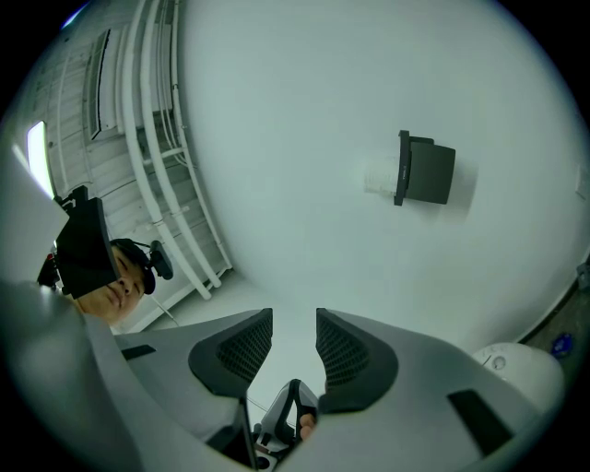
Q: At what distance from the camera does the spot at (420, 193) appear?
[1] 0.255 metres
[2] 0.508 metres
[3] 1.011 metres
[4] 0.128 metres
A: [1] 0.255 metres
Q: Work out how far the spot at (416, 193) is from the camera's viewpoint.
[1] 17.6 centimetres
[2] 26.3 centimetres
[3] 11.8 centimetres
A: [2] 26.3 centimetres
